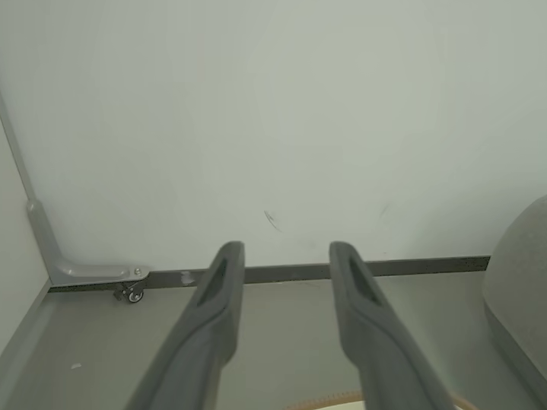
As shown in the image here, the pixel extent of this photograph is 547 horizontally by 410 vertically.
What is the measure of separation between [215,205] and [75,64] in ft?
1.242

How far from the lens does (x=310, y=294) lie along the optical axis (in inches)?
35.73

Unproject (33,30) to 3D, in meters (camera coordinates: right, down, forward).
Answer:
(-0.428, -0.311, 0.683)

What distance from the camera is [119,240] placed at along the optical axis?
0.870 meters

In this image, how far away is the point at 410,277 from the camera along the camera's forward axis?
0.961m

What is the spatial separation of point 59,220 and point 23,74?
305 mm

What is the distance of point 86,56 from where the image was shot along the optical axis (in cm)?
70.2

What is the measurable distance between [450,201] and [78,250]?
888mm

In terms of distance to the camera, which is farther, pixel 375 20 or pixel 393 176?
pixel 393 176

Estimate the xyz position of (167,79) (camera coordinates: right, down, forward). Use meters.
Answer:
(-0.199, -0.237, 0.723)

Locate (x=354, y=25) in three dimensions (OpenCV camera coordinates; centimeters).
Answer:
(15.0, -33.2, 69.2)

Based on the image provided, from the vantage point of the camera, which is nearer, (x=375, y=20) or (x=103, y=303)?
(x=375, y=20)

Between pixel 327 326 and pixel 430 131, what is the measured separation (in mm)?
485

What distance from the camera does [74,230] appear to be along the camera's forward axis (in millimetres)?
849

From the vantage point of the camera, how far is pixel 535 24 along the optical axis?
0.693 metres

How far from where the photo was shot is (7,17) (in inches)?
26.48

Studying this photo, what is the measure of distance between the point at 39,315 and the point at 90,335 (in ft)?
0.439

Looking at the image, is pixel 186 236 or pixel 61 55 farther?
pixel 186 236

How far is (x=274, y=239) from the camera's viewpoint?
2.956ft

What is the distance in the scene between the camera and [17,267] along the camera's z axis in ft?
2.401

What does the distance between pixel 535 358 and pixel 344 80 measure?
602mm
